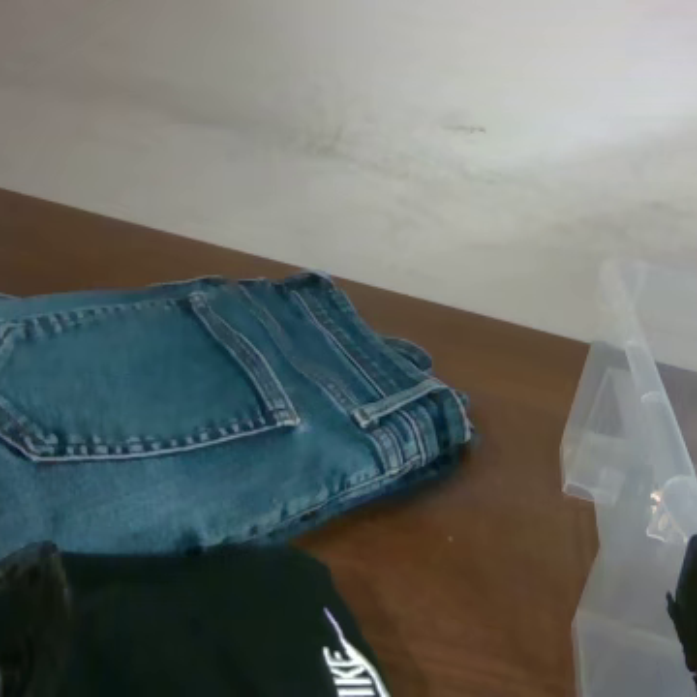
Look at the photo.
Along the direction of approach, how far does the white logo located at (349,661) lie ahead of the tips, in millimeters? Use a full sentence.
Looking down the gripper's axis, the fingertips are behind the white logo located at (349,661) by 93 mm.
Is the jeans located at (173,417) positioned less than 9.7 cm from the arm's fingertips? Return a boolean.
False
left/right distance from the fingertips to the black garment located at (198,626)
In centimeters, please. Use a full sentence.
To be in line with the black garment located at (198,626), the fingertips should slide 6.9 cm to the left.
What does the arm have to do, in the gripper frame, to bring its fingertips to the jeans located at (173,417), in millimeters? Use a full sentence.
In gripper coordinates, the offset from the fingertips to the jeans located at (173,417) is 102 mm to the left, 94 mm down and 194 mm forward.
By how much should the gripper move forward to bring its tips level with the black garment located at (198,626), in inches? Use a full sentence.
Depth-wise, along the approach, the black garment located at (198,626) lies in front of the fingers by 3.9 in.
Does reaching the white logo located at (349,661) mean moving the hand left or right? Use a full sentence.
For alignment with the white logo located at (349,661), the direction of travel is left.
